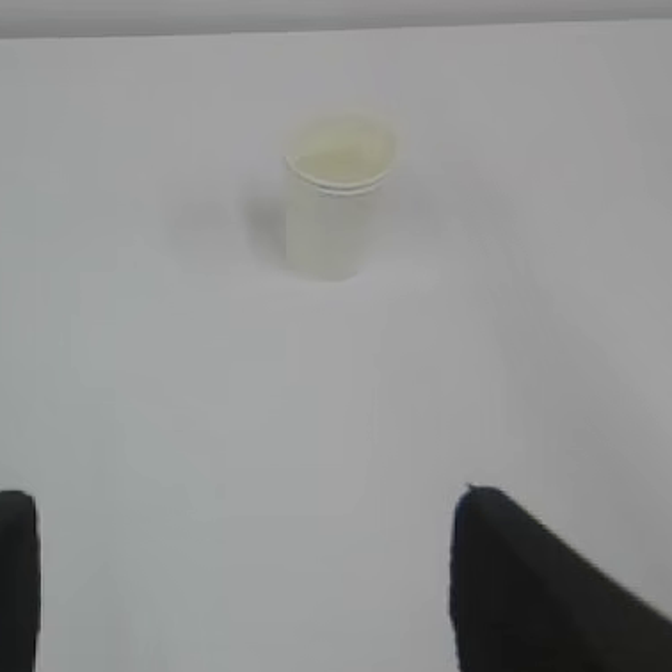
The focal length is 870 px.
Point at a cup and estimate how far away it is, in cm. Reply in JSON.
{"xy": [338, 157], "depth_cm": 53.2}
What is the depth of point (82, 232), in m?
0.575
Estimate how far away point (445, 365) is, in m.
0.510
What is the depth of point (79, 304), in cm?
53.4
